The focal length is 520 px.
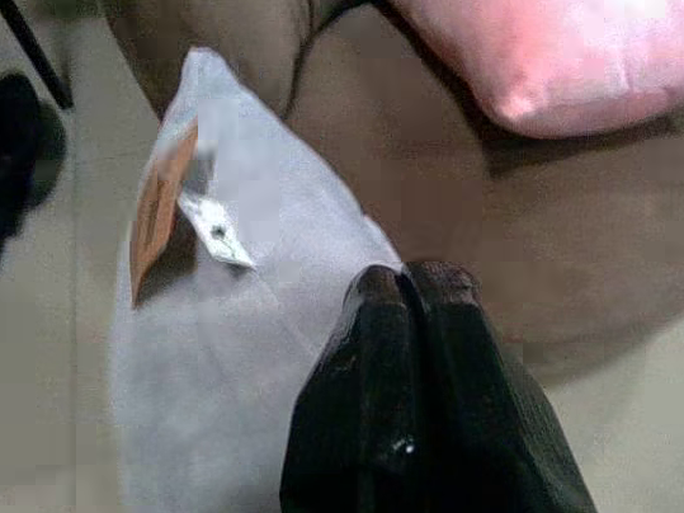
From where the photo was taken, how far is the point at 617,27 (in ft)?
1.298

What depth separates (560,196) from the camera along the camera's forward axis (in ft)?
1.574

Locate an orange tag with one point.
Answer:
(159, 208)

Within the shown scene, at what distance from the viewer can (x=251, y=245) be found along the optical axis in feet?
0.476

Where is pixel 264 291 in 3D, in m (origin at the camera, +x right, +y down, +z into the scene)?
(-0.020, 0.009, 0.135)

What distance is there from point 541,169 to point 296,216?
0.403m

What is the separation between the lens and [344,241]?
0.139 meters

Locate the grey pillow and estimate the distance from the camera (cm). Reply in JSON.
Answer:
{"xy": [227, 357], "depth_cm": 12.8}

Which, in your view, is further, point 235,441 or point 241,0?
point 241,0

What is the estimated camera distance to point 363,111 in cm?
56.1

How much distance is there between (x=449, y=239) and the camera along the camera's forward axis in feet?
1.549

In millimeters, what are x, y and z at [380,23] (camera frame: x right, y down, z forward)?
(50, -303, 668)

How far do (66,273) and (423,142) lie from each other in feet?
2.309

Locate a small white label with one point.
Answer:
(215, 229)

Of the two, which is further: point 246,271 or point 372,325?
point 246,271

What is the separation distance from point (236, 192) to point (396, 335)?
0.104 metres

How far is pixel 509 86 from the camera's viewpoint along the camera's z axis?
396 mm

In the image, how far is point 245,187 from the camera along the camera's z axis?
0.163 meters

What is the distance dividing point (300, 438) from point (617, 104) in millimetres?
462

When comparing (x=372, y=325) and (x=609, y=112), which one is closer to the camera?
(x=372, y=325)
